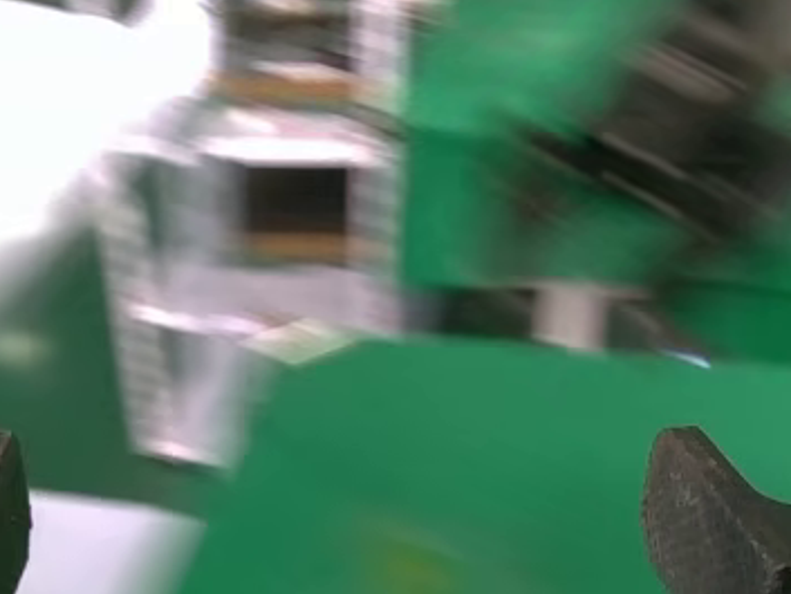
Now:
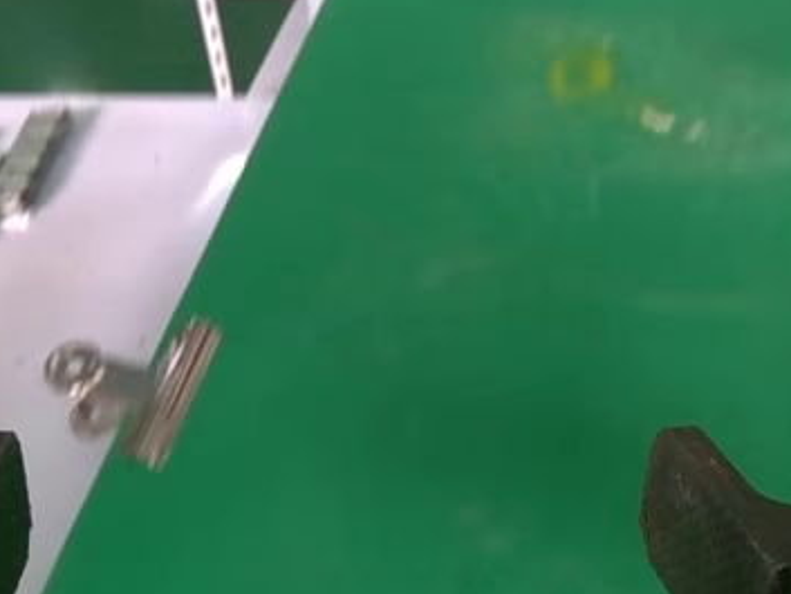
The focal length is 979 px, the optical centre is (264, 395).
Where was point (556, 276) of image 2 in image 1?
out of view
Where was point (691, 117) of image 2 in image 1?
out of view
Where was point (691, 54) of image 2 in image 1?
[516, 570]
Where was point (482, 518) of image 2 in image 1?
out of view
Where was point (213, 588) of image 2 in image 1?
out of view
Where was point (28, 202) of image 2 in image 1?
out of view
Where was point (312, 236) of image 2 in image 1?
out of view
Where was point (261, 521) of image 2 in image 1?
out of view
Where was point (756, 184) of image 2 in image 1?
out of view
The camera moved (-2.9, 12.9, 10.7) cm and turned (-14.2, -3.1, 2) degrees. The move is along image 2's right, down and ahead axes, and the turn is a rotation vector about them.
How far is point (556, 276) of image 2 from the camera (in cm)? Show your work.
In image 1: out of view, so can't triangulate
Depth by eye ≈ 41.1 cm
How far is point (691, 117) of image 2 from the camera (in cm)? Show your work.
In image 1: out of view, so can't triangulate
Depth by eye ≈ 47.0 cm
